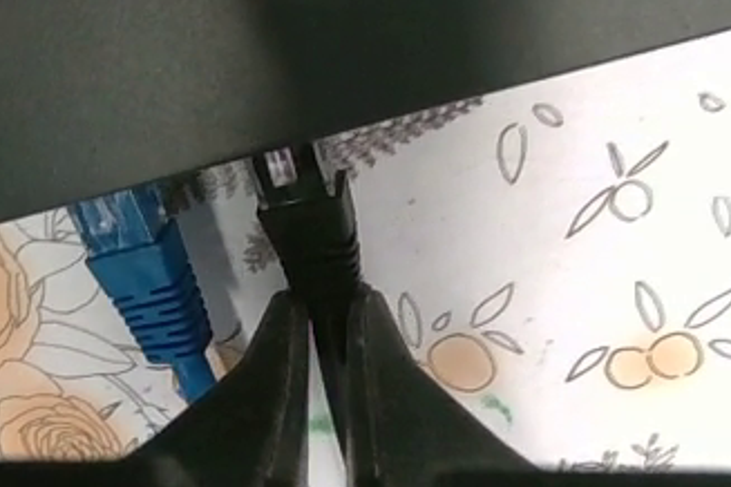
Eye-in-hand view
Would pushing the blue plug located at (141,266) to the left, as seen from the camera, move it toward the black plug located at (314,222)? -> No
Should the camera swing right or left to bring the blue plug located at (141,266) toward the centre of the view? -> Left
